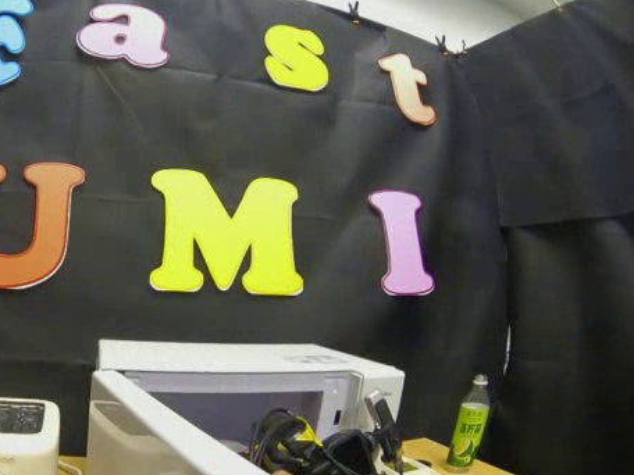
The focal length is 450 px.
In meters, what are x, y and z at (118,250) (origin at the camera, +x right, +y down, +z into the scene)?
(-0.373, 0.025, 0.780)

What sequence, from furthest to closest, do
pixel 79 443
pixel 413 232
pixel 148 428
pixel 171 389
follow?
1. pixel 413 232
2. pixel 79 443
3. pixel 171 389
4. pixel 148 428

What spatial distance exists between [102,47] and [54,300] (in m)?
0.660

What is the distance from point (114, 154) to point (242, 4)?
64.8 cm

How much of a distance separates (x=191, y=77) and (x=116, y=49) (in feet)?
0.610

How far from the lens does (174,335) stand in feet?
2.640

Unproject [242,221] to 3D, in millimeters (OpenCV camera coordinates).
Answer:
(-157, -37, 937)

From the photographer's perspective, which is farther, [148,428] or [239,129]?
[239,129]

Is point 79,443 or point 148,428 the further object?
point 79,443

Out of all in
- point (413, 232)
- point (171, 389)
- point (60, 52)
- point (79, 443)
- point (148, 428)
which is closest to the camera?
point (148, 428)

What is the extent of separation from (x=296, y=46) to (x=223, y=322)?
85.7 centimetres

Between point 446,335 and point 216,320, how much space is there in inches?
25.27

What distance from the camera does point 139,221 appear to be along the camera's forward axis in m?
0.817

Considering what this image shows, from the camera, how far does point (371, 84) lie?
48.76 inches

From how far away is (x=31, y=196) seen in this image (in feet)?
2.309

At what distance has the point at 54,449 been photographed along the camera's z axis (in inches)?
13.35

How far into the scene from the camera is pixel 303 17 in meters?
1.197

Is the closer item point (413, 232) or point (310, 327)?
point (310, 327)

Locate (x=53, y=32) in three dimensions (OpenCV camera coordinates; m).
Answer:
(-0.514, -0.565, 0.797)

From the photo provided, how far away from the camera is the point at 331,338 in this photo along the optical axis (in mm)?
973

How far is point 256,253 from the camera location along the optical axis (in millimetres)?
937

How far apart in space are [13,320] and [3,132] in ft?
1.430

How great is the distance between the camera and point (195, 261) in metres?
0.861
